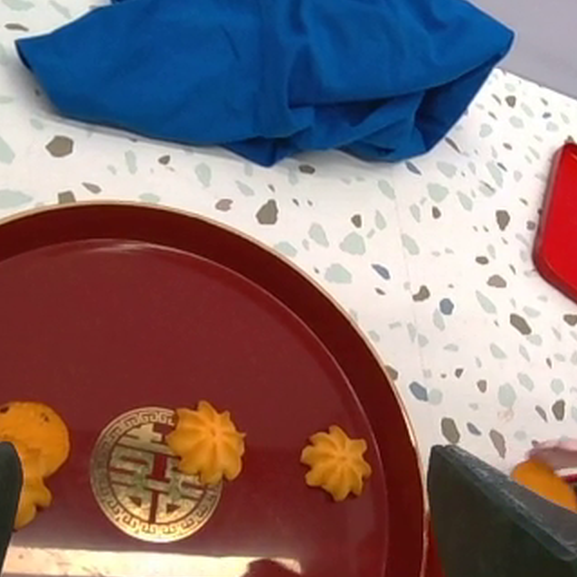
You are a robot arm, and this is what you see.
For someone standing opposite the camera and facing it, is the gold emblem to their right or left of the cookies? Answer: right
An arrow drawn on the photo from the cookies to the gold emblem points which way horizontally, right or left? Answer: left
